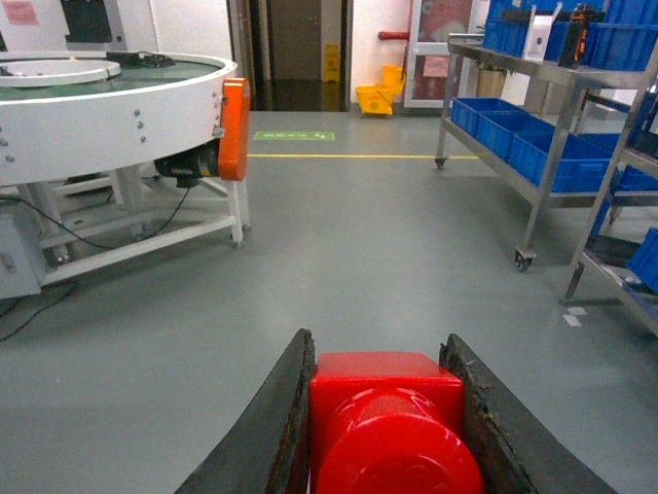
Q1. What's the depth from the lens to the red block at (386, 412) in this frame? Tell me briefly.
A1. That's 0.07 meters.

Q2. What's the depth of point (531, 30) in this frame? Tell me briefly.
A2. That's 2.02 meters.

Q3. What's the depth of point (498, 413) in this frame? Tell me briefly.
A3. That's 0.07 meters.

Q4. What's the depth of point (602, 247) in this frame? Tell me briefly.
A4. That's 1.68 meters.

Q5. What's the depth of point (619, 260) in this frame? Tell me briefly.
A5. That's 1.71 meters.

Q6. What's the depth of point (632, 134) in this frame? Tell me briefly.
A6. That's 1.41 meters.

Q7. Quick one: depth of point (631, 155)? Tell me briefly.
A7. 1.40 meters from the camera.

